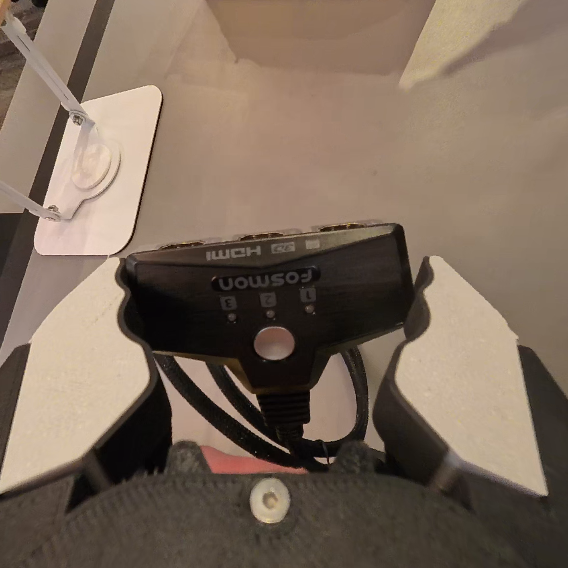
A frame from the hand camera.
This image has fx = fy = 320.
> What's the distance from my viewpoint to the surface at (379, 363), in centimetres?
roughly 24.4 centimetres
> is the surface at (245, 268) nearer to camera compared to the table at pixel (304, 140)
yes
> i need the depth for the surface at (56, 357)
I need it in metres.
roughly 0.076 metres
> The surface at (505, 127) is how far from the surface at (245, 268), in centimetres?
roughly 26.3 centimetres
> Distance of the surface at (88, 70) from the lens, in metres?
roughly 0.463 metres
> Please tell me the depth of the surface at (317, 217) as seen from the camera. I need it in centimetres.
roughly 28.7 centimetres
